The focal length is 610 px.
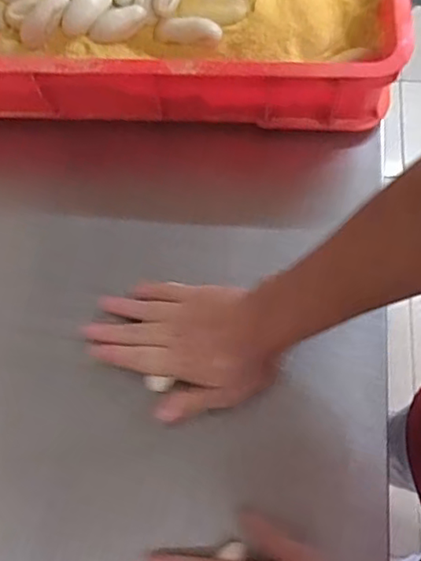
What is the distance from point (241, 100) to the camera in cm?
62.8

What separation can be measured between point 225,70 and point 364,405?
1.105 feet

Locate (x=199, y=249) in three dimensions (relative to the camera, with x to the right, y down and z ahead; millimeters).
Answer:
(-11, -31, 607)

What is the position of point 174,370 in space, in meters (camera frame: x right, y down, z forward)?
(-0.032, 0.081, 0.547)

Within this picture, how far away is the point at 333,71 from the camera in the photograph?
56.8 cm

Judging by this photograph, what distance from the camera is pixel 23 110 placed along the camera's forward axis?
0.66 meters

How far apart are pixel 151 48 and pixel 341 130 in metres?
0.22

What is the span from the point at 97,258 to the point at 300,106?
0.26 meters

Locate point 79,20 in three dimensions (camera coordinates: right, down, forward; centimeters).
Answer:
(-13.7, -27.2, 64.3)

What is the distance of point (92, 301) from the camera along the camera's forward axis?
0.59 m

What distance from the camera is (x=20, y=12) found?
0.66m

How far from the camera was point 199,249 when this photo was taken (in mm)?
607

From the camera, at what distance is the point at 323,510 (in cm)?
53.7

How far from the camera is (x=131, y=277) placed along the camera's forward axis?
23.57 inches

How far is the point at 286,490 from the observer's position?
547 millimetres
